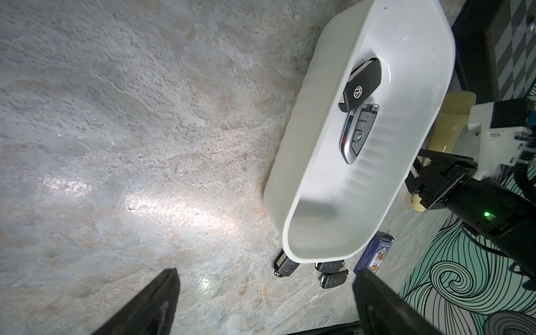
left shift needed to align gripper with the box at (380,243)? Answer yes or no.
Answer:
No.
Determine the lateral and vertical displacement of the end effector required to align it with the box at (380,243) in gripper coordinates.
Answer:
Right by 24.1 centimetres / down by 21.5 centimetres.
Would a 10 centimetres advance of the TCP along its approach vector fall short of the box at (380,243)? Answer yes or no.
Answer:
Yes.
